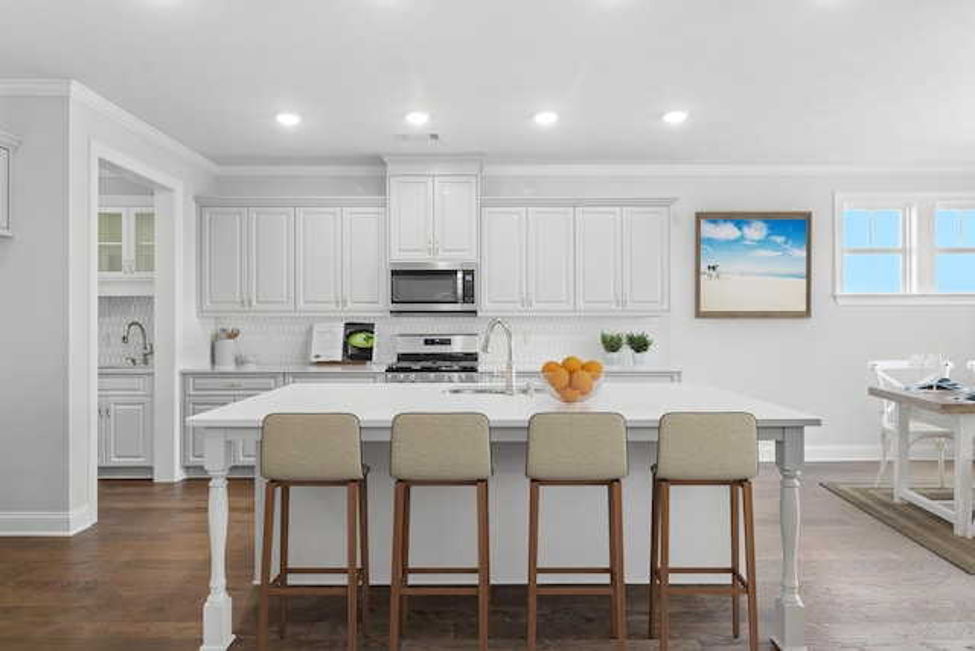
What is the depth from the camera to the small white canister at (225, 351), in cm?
618.8
